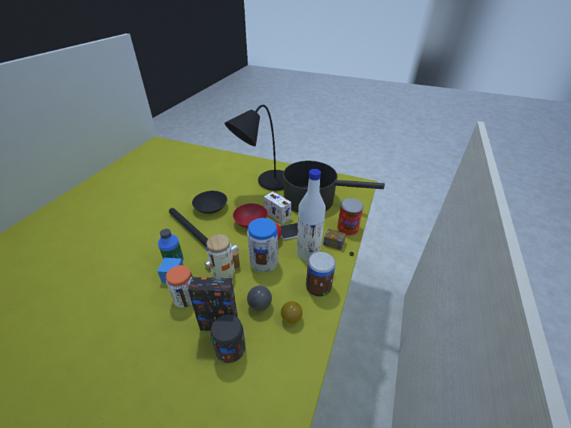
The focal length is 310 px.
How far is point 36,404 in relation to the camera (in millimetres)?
655

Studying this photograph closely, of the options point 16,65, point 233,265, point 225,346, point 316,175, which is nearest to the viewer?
point 225,346

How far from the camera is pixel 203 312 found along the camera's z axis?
73.7 centimetres

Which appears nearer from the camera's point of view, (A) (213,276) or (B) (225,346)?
(B) (225,346)

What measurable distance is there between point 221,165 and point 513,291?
45.83 inches

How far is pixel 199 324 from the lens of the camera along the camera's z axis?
77.2 cm

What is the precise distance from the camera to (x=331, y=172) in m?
1.201

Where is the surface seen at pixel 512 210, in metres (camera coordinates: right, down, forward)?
(1.665, -0.024, 2.291)

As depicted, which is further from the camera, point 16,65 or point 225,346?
point 16,65

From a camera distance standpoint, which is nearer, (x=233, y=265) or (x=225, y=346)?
(x=225, y=346)

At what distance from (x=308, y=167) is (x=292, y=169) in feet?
0.233

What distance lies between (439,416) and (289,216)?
69.9cm

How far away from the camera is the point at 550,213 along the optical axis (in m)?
2.270

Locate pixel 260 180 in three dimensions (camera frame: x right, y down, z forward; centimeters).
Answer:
(-10.2, -14.1, 129.4)

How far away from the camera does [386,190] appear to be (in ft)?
8.109

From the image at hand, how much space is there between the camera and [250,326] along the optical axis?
0.800 meters

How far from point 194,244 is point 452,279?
0.800m

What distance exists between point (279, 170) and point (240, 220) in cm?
35.3

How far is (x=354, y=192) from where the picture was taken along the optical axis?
1261mm

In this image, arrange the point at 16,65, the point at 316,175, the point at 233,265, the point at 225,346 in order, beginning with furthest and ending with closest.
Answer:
the point at 16,65 → the point at 233,265 → the point at 316,175 → the point at 225,346

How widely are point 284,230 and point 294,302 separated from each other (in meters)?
0.324

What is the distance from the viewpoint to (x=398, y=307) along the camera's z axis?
1646 mm

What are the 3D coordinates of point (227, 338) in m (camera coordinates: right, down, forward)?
(-0.125, 0.268, 0.671)
